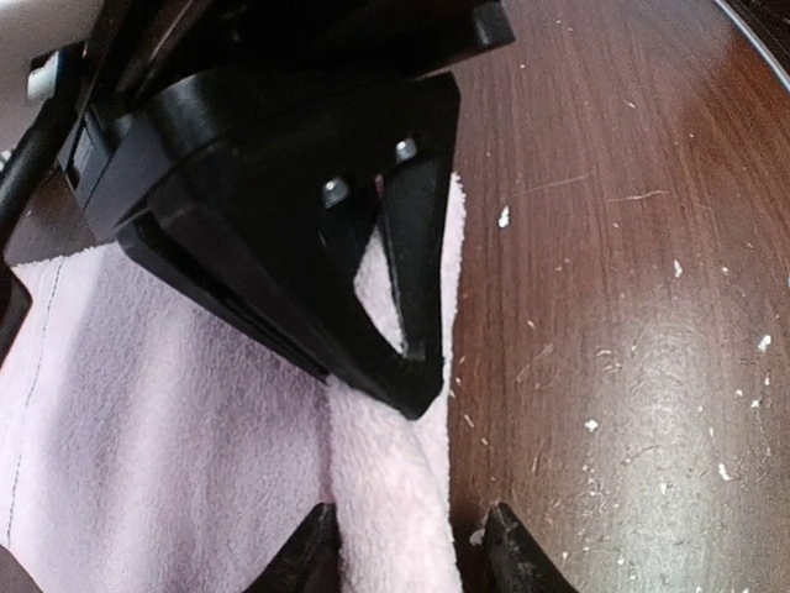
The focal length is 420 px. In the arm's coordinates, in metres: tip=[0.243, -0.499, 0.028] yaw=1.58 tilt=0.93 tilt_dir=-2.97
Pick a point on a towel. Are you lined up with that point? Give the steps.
Towel: at (168, 450)
Going straight down, the gripper lands at: (409, 524)
Error right in the image ≈ -0.074 m
Error up in the image ≈ 0.015 m
Image right, in the arm's axes = (cos(yaw), sin(yaw)) = (cos(1.58), sin(1.58)) = (-0.009, 1.000)
Image up, in the arm's axes = (-sin(yaw), cos(yaw)) = (-1.000, -0.009)
Move = error right * image right + error up * image up = -0.074 * (-0.009, 1.000) + 0.015 * (-1.000, -0.009) = (-0.014, -0.074) m
New position = tip + move = (0.243, -0.499) + (-0.014, -0.074) = (0.229, -0.573) m
Distance to move = sqrt((-0.014)^2 + (-0.074)^2) = 0.075 m
Lined up (within 0.02 m)? 0.075 >= 0.02, so no
